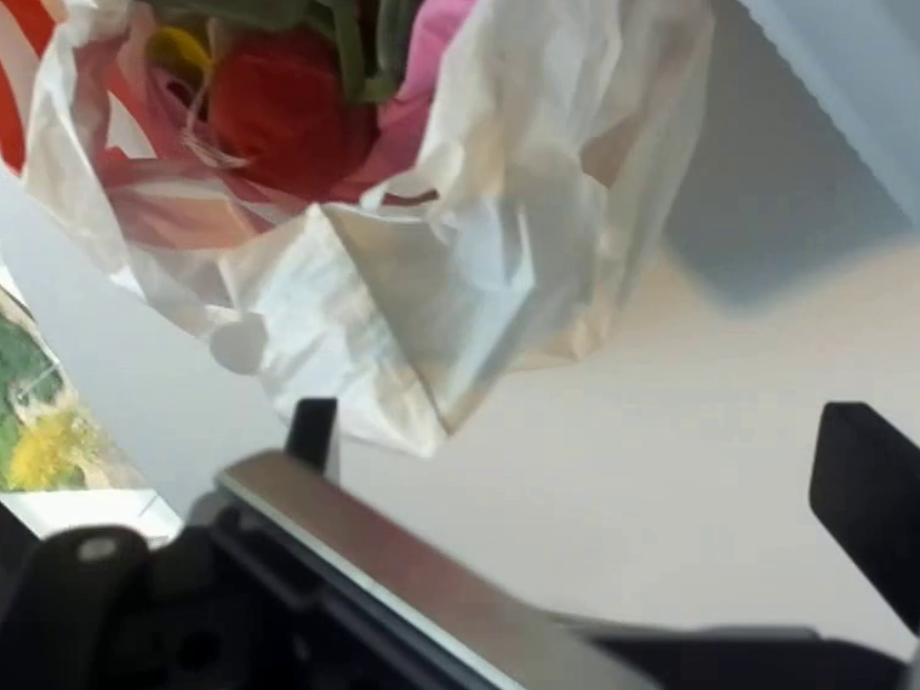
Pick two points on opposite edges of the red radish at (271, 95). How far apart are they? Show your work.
Actual size ≈ 7.2 cm
Edge pixels: (230, 49), (344, 177)
Size in pixels = √((344 - 230)² + (177 - 49)²) = 171 px
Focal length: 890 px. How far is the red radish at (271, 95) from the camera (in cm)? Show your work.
Depth = focal length × actual size / size in pixels = 890 × 7.2 / 171 = 37.5 cm
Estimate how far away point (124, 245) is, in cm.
31.7
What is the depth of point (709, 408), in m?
0.45
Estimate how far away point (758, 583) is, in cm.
51.0
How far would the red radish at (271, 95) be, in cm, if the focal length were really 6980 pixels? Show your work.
Depth = focal length × actual size / size in pixels = 6980 × 7.2 / 171 = 293.9 cm
